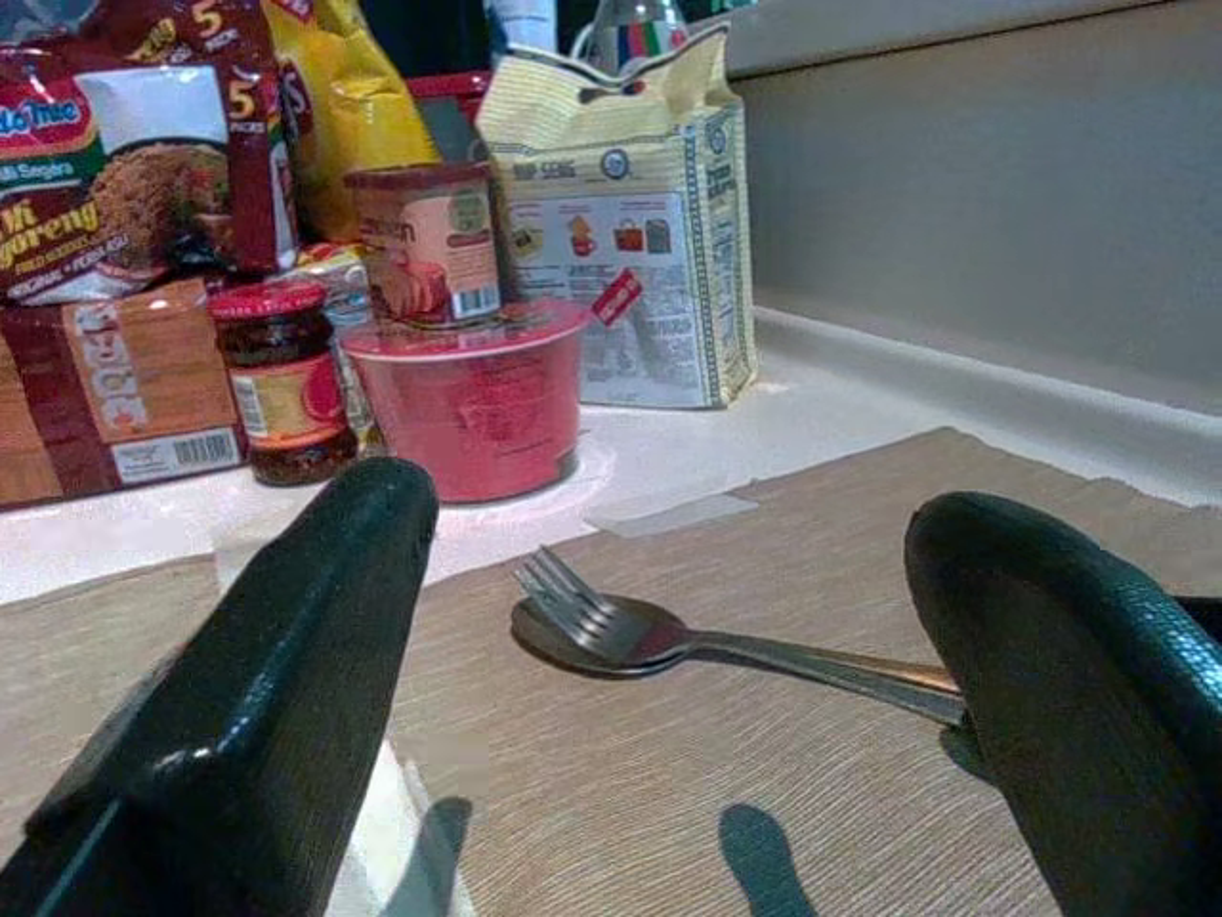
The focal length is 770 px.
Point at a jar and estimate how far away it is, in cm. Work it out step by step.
Position in the image: (273, 329)
Opposite edges: (263, 284), (304, 482)
Size in pixels = √((304 - 263)² + (482 - 284)²) = 202 px
Real size ≈ 11.1 cm
Depth = focal length × real size / size in pixels = 770 × 11.1 / 202 = 42.3 cm
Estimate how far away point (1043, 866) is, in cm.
8.0
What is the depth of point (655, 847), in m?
0.20
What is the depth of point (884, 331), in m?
0.50
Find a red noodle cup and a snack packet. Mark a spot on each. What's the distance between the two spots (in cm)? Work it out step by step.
Red noodle cup: at (472, 402), depth ≈ 36.8 cm
Snack packet: at (621, 172), depth ≈ 43.3 cm
Difference in the image plane ≈ 15.2 cm
Depth difference = 43.3 - 36.8 = 6.5 cm
Distance = √(difference in the image plane² + depth difference²) = √(15.2² + 6.5²) = 16.5 cm
